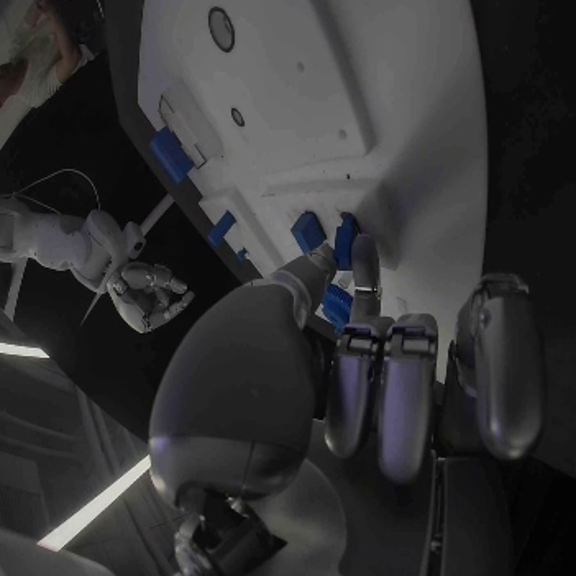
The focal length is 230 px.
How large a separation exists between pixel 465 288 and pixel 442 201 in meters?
0.052

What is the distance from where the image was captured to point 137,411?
134.8cm

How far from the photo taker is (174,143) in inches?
9.80

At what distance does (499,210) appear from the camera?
2.65 inches

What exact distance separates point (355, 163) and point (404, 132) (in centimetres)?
3.5

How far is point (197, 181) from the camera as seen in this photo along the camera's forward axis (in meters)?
0.324

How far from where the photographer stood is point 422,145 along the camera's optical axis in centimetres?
7.6

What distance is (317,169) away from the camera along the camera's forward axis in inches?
5.33

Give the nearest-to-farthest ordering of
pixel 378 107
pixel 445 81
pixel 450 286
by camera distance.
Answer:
pixel 445 81
pixel 378 107
pixel 450 286

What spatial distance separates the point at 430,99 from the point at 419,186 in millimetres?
36

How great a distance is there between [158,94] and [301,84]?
9.19 inches

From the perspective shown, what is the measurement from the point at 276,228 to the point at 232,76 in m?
0.145

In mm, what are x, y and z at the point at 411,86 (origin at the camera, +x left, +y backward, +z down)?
(-44, -63, -63)

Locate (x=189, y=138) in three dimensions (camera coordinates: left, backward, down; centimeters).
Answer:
(9.8, -18.9, -11.4)

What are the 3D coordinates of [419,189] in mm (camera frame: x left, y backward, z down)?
(-62, -92, -39)

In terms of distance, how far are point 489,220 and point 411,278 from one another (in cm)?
6.9

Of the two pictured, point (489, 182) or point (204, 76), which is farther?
point (204, 76)

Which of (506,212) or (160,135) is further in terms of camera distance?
(160,135)

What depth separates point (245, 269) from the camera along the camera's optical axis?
0.573 meters

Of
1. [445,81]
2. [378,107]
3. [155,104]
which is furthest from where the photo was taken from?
[155,104]

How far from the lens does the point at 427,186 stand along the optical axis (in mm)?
87

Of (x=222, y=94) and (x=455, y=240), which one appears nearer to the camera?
(x=455, y=240)

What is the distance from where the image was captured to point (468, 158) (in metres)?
0.063
